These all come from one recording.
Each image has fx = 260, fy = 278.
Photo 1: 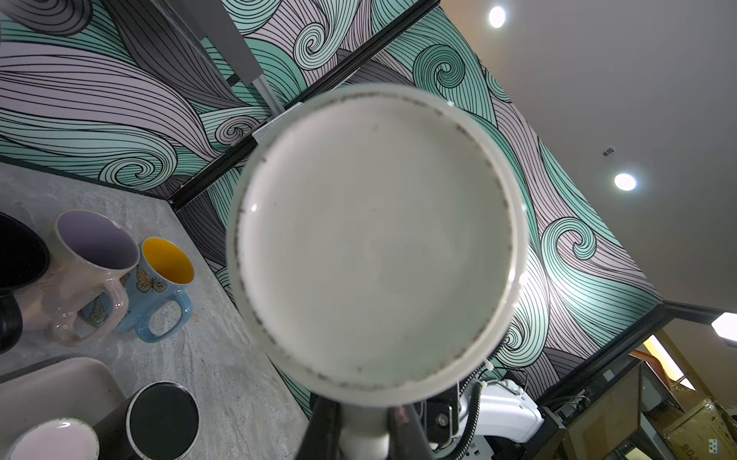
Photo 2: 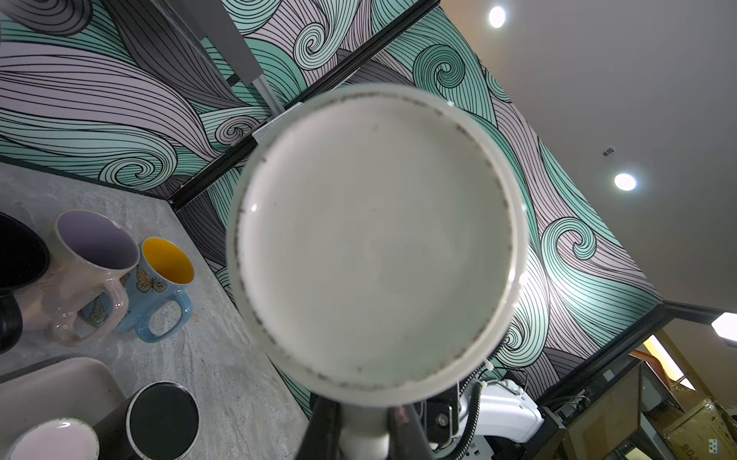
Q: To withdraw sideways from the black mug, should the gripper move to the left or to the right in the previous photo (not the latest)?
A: right
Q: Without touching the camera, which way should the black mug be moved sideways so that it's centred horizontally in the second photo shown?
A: right
